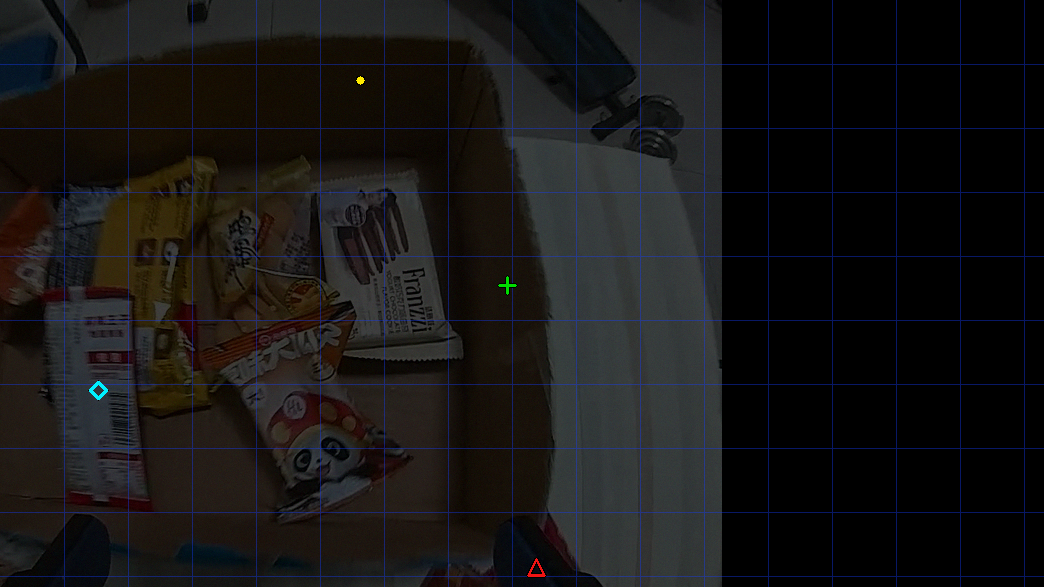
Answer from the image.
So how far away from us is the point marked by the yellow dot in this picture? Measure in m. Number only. 0.264
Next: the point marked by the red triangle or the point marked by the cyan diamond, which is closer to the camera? point marked by the red triangle
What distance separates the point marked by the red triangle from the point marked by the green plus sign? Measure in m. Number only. 0.155
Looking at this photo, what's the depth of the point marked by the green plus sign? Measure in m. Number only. 0.225
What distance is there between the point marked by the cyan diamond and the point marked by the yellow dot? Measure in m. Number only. 0.225
